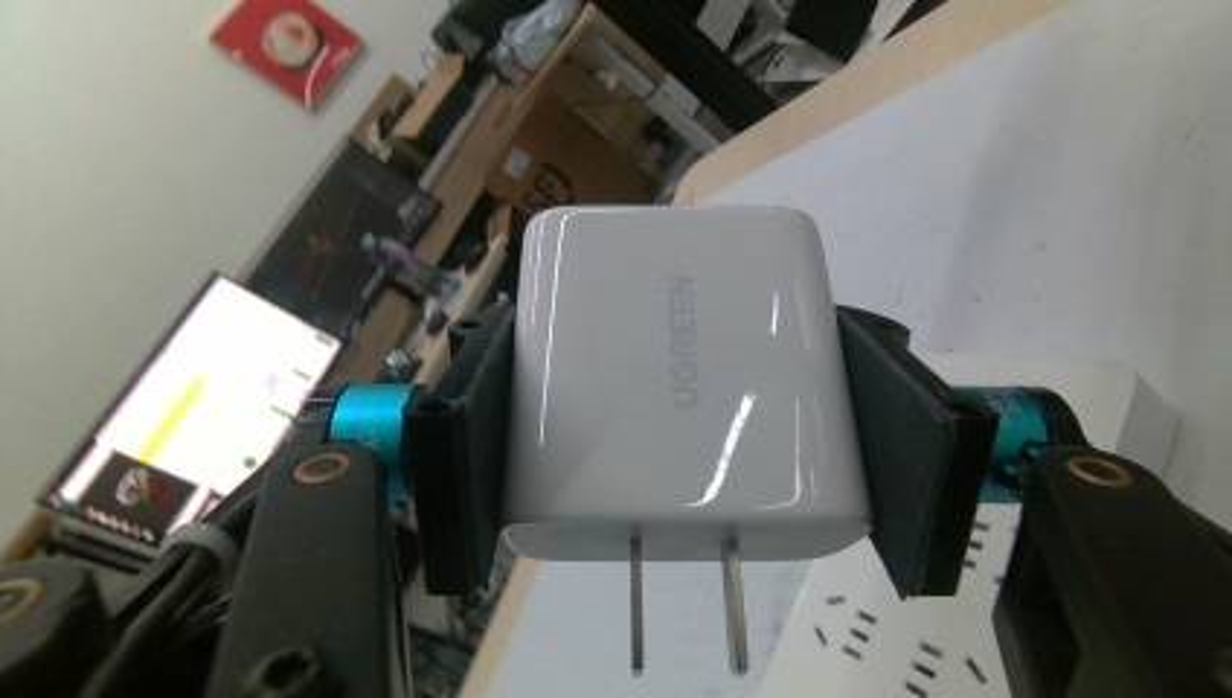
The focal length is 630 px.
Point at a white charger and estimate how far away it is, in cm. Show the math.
Position in the image: (687, 446)
Endpoints: (512, 439), (855, 439)
Apparent size = 855 − 512 = 343 px
Actual size ≈ 4.8 cm
Depth = focal length × actual size ÷ apparent size = 630 × 4.8 ÷ 343 = 8.8 cm
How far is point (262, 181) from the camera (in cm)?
293.3
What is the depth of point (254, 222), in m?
2.908
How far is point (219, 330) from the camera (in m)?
1.543
